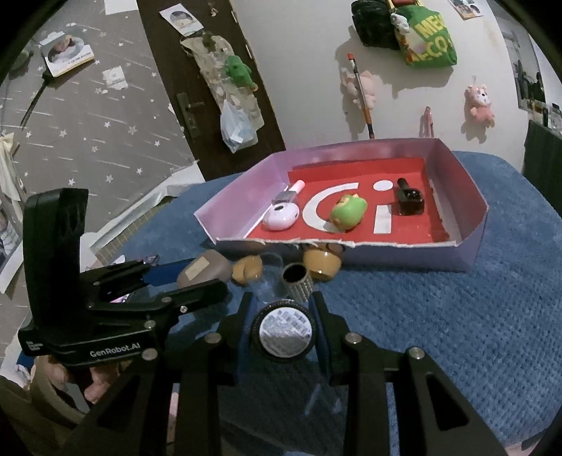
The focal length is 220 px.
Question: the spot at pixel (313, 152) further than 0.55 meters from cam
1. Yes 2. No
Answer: 2

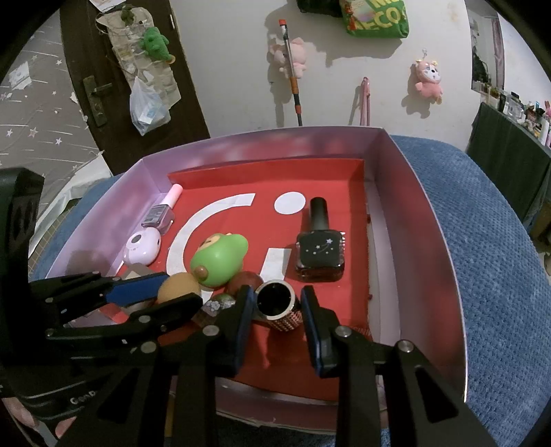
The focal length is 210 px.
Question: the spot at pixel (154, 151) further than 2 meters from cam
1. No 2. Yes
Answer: 1

